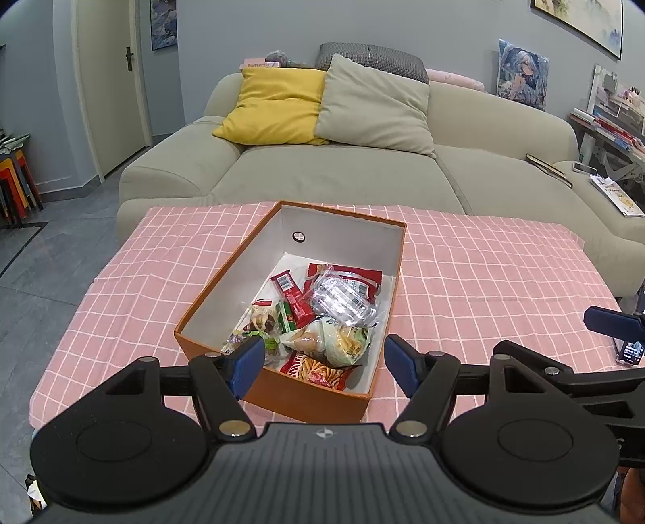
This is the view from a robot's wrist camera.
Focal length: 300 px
Operator: Which is more close to camera, the orange box at (x=225, y=284) or the pink checked tablecloth at (x=483, y=274)? Use a full sentence.
Robot: Of the pink checked tablecloth at (x=483, y=274) and the orange box at (x=225, y=284), the one nearer the lens is the orange box.
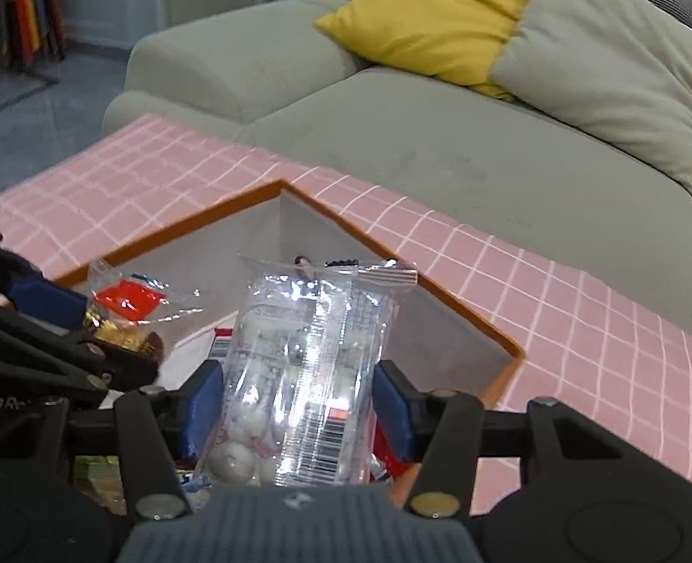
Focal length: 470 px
Operator: Which is more close to camera, point (x=439, y=235) or the box at (x=456, y=305)? Use a full sentence.
Robot: Of the box at (x=456, y=305) and point (x=439, y=235), the one nearer the lens is the box at (x=456, y=305).
